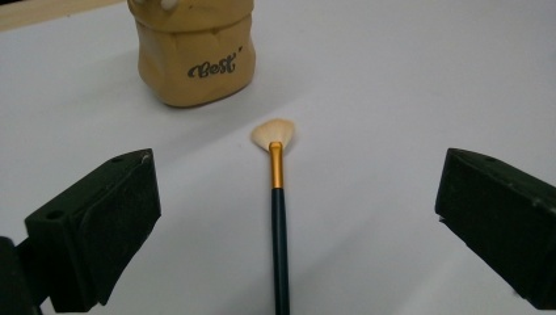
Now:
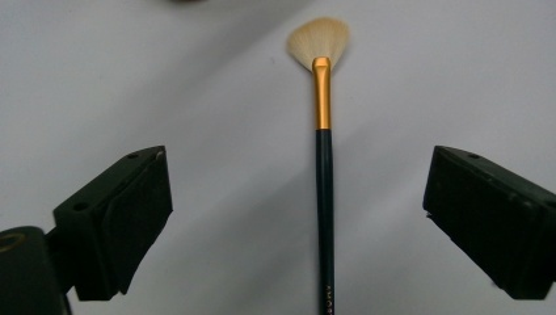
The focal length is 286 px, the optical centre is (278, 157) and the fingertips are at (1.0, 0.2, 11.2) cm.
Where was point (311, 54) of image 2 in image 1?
[268, 140]
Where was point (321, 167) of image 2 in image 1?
[277, 212]
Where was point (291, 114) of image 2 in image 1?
[252, 179]
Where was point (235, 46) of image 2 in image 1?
[211, 135]
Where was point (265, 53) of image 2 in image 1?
[234, 140]
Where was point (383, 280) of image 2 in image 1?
out of view
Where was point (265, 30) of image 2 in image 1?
[235, 126]
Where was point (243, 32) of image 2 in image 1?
[218, 127]
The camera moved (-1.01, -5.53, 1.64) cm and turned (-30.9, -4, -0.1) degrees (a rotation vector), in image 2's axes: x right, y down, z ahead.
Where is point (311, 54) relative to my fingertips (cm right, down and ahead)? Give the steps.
In image 1: (268, 140)
Lens distortion: small
With the camera's turn undone = (268, 140) rotated by (30.9, 4, 0.1) degrees = (289, -38)
Parallax in y = -38 − 54 = -92 px
Pixels from centre = -38 − 157 = -195 px
Depth = (focal length × move down − pixels from centre × move ahead) ÷ parallax = (286 × (-5.53) − (-195) × 1.64) ÷ (-92) = (-1581.58 − (-319.8)) ÷ (-92) = -1261.78 ÷ (-92) = 13.7 cm
Right of the camera = (x − centre x) × depth ÷ focal length = (311 − 278) × 13.7 ÷ 286 = 1.6 cm
Down from the camera = (y − centre y) × depth ÷ focal length = (54 − 157) × 13.7 ÷ 286 = -4.9 cm
Offset = (right, down, depth) − fingertips = (1.6, -4.9, 13.7) − (1.0, 0.2, 11.2) = (0.6, -5.1, 2.5) cm
Between the fingers? no
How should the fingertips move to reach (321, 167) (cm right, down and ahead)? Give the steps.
In image 1: (277, 212)
Lens distortion: small
With the camera's turn undone = (277, 212) rotated by (30.9, 4, 0.1) degrees = (298, 53)
Parallax in y = 53 − 167 = -114 px
Pixels from centre = 53 − 157 = -104 px
Depth = (focal length × move down − pixels from centre × move ahead) ÷ parallax = (286 × (-5.53) − (-104) × 1.64) ÷ (-114) = (-1581.58 − (-170.56)) ÷ (-114) = -1411.02 ÷ (-114) = 12.4 cm
Right of the camera = (x − centre x) × depth ÷ focal length = (321 − 278) × 12.4 ÷ 286 = 1.9 cm
Down from the camera = (y − centre y) × depth ÷ focal length = (167 − 157) × 12.4 ÷ 286 = 0.4 cm
Offset = (right, down, depth) − fingertips = (1.9, 0.4, 12.4) − (1.0, 0.2, 11.2) = (0.9, 0.2, 1.2) cm
Between the fingers? maybe
